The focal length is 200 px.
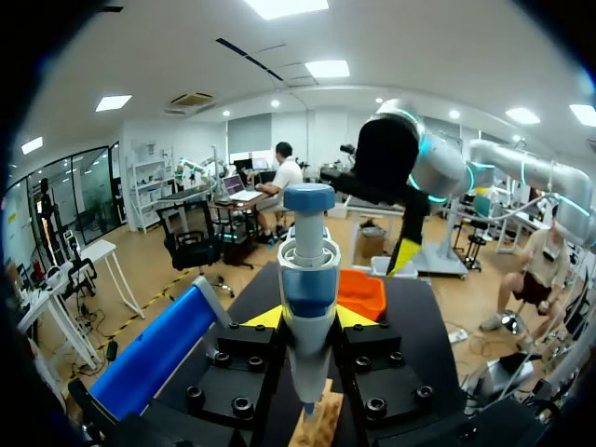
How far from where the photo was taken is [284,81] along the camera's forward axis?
9.034ft

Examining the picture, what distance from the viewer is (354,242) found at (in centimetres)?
217.3

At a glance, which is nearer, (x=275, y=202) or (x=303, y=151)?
(x=275, y=202)

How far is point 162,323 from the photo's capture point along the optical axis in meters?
0.189

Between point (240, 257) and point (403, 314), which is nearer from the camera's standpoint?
point (403, 314)

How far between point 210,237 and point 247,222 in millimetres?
1294

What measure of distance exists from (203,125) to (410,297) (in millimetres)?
6204

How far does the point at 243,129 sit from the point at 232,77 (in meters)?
3.218

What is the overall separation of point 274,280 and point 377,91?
151.19 inches

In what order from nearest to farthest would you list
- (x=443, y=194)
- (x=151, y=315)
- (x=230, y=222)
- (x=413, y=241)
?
(x=413, y=241) < (x=443, y=194) < (x=151, y=315) < (x=230, y=222)

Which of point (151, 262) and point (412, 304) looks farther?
point (151, 262)

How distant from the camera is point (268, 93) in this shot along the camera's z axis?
3.144 metres

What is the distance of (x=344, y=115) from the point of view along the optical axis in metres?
4.329

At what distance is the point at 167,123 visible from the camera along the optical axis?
10.944 feet

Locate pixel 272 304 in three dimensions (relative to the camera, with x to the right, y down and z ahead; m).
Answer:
(-0.112, 0.231, 0.595)

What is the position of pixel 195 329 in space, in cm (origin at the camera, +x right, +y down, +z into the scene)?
(-16.9, 14.5, 23.6)

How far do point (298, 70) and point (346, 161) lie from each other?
2.781 meters

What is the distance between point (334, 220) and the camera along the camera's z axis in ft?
11.938

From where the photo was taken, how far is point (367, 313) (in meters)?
0.501

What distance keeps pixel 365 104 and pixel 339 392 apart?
5.148 m

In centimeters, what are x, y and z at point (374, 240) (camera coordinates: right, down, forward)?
(79.2, 9.5, 224.1)

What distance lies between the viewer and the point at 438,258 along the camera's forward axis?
2.077m

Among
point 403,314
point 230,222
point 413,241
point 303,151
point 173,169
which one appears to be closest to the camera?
point 413,241
